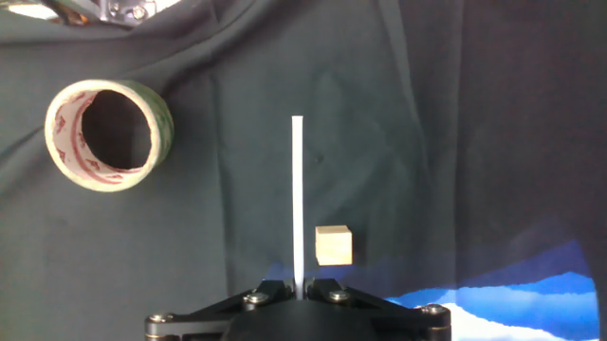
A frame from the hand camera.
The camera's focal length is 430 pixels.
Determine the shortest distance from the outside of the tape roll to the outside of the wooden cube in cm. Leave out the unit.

14

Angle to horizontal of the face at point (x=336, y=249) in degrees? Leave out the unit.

4

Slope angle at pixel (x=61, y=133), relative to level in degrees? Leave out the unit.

86

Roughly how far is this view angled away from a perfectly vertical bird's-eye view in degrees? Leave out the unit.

7

